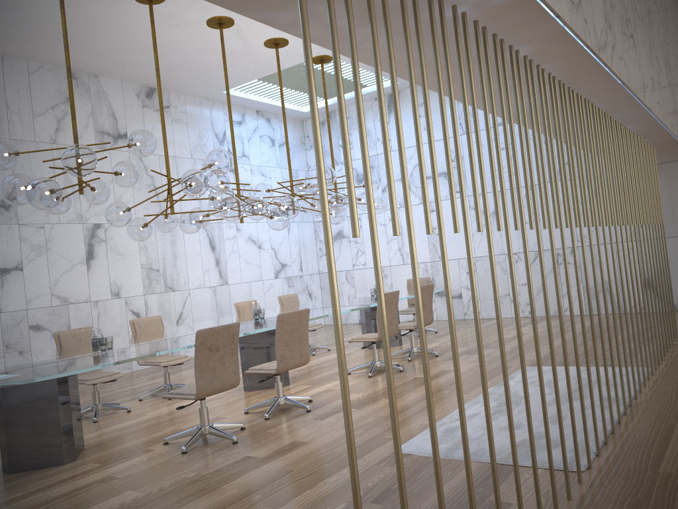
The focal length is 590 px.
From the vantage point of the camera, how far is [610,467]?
11.6 feet

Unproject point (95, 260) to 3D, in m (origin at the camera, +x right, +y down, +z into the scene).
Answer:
(-3.94, 0.10, 9.47)

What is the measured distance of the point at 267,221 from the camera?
6.86m

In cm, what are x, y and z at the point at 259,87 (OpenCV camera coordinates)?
(-160, -333, 1174)

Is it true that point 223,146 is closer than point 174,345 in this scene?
No

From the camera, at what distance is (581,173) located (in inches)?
161

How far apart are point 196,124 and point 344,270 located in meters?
4.72

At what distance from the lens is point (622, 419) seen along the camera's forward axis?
14.5ft

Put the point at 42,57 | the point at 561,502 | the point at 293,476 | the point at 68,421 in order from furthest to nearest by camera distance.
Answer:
the point at 42,57 → the point at 68,421 → the point at 293,476 → the point at 561,502

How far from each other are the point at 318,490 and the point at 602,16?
3.57 metres

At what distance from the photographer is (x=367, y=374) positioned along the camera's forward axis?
7309mm

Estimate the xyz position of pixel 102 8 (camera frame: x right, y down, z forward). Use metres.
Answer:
(-3.04, -3.15, 7.55)

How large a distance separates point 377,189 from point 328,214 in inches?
304

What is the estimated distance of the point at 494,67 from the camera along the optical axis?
143 inches

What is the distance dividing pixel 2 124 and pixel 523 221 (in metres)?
8.20

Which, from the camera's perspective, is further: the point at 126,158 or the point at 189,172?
the point at 126,158

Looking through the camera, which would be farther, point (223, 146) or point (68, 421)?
point (223, 146)

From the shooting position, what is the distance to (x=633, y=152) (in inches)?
238

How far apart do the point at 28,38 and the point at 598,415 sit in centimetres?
845

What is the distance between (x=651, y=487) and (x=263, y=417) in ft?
11.5

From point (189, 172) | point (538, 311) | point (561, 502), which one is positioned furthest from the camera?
point (538, 311)

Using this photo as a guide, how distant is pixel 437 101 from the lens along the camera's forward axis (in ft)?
40.0

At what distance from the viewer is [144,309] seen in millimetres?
10126
